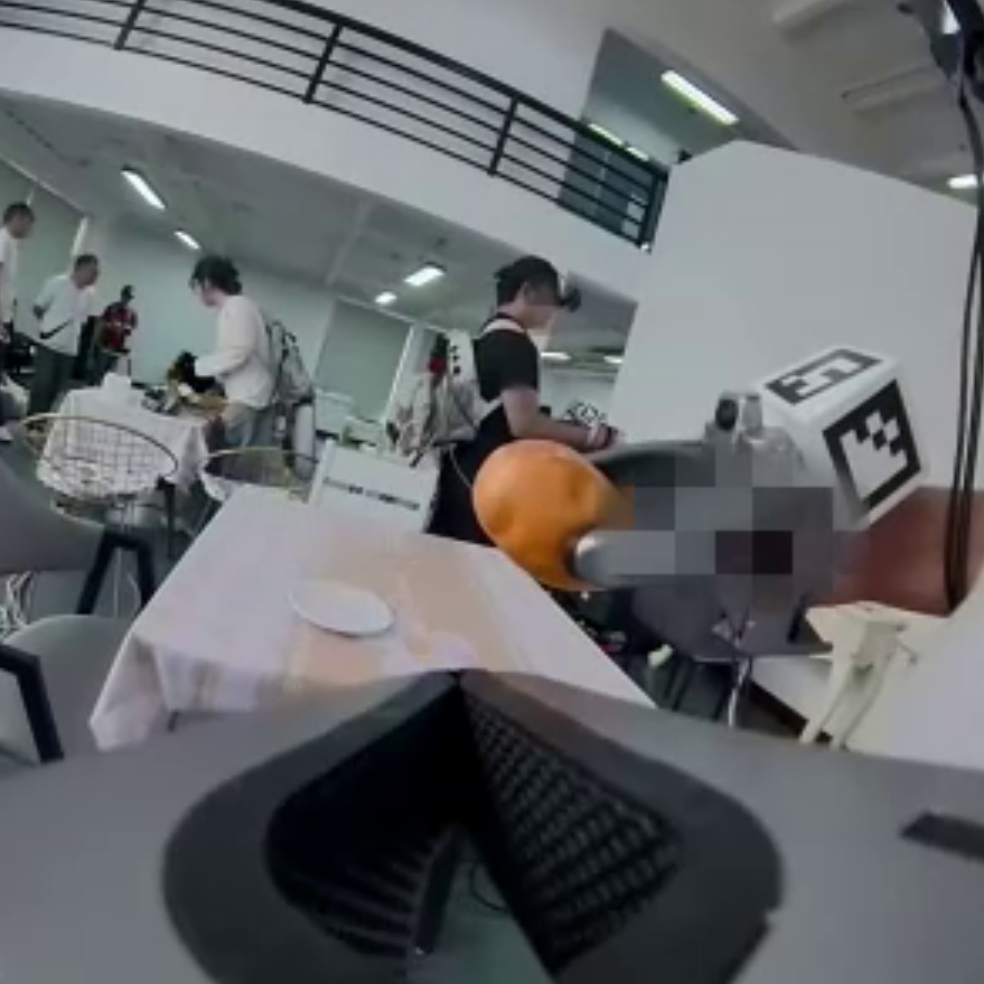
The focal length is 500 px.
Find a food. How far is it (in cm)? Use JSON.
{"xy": [539, 512], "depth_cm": 22.8}
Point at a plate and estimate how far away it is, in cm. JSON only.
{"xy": [340, 612], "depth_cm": 68.8}
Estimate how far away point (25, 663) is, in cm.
51.4
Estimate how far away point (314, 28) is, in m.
3.220
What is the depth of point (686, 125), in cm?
538.9
